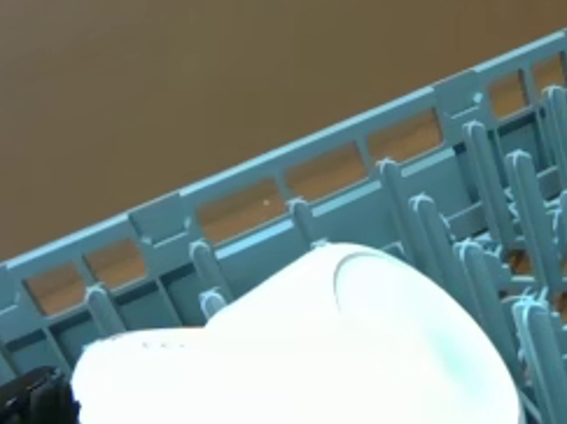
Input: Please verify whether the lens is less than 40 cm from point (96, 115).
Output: Nope
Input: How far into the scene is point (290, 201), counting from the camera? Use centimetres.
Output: The camera is 45.0 cm from point (290, 201).
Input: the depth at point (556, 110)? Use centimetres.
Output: About 41.2 cm from the camera.
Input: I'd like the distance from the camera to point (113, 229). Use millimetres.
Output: Depth: 439 mm.
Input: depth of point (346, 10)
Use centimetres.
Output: It's about 60.9 cm away.
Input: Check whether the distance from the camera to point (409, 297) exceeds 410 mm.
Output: Nope
